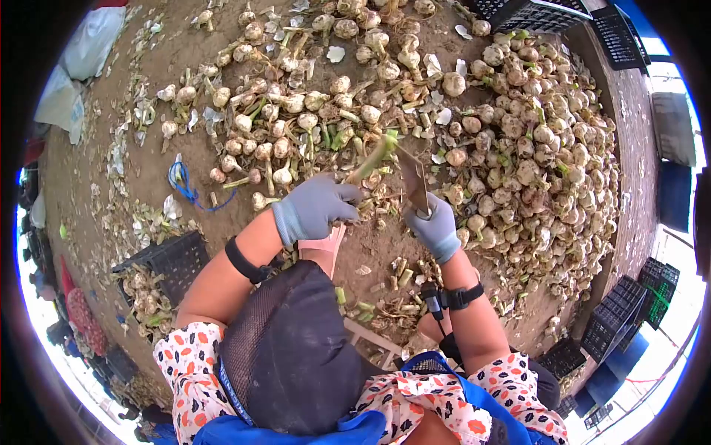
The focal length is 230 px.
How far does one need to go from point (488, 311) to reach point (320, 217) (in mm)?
312

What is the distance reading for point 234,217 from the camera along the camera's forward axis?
1.849 feet

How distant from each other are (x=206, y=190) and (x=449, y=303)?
0.664m

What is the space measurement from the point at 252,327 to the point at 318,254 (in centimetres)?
34.7

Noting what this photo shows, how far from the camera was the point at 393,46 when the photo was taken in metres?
0.433

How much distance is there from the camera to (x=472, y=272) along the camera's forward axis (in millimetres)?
362

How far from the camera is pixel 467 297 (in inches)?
13.31

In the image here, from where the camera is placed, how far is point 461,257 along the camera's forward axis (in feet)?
1.184

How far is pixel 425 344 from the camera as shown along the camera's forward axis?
71.3 centimetres

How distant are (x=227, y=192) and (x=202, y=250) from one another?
0.196 m

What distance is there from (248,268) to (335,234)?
26.1 centimetres

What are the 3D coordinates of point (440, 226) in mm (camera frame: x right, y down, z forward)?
(121, 3, 356)

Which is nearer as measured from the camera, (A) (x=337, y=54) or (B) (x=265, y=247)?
(B) (x=265, y=247)

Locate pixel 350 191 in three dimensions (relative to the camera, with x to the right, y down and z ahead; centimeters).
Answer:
(-2.3, -5.0, 33.3)

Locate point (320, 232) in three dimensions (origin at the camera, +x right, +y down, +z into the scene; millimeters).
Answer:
(-67, 12, 329)

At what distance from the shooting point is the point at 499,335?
0.309 meters

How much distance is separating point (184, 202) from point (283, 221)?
48.4cm

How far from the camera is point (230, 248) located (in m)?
0.287

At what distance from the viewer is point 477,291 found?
13.59 inches

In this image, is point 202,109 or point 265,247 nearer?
point 265,247
